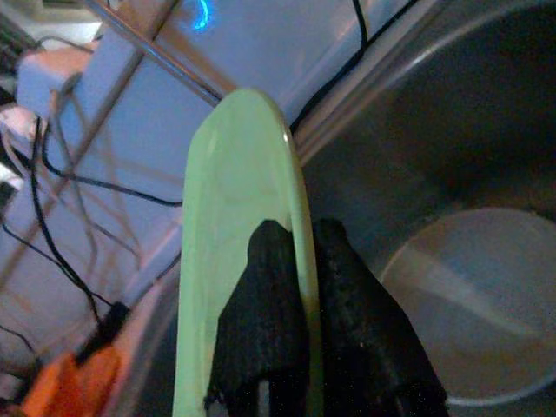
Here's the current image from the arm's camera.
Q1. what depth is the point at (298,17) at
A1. About 15.0 in.

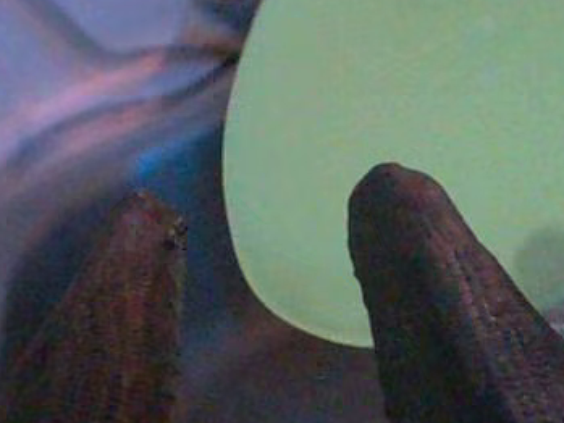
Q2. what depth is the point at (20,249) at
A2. About 15.9 in.

